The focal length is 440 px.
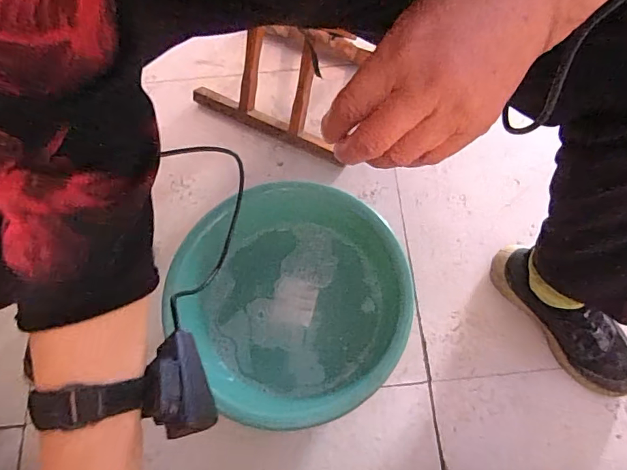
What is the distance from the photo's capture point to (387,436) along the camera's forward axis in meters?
0.65

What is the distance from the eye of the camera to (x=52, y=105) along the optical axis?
26.7 cm

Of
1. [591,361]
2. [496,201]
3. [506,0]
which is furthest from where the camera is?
[496,201]

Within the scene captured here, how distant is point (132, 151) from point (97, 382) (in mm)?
154

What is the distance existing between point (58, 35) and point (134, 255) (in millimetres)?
143

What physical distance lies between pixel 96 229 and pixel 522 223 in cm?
67.4

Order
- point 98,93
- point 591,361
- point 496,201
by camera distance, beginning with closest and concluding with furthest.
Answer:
point 98,93 < point 591,361 < point 496,201

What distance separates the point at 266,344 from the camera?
2.267 feet

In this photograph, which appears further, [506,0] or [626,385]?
[626,385]

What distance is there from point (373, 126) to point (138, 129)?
17.8cm

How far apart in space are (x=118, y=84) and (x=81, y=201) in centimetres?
7.9

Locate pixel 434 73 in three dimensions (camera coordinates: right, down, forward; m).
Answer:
(0.055, -0.073, 0.198)

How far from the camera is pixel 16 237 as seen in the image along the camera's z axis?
29.1 cm

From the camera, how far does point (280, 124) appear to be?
823mm

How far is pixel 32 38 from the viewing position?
23.6cm

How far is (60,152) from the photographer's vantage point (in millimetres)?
279

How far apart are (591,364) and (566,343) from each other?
44 mm

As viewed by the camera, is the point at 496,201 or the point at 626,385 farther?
the point at 496,201

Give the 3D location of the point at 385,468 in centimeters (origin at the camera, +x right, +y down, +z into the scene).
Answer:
(10.5, 33.7, 63.5)

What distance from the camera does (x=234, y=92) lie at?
2.997ft

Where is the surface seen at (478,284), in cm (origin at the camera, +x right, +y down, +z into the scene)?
(27.3, 8.1, 71.5)

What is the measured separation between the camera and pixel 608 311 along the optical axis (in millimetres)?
516

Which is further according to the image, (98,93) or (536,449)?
(536,449)
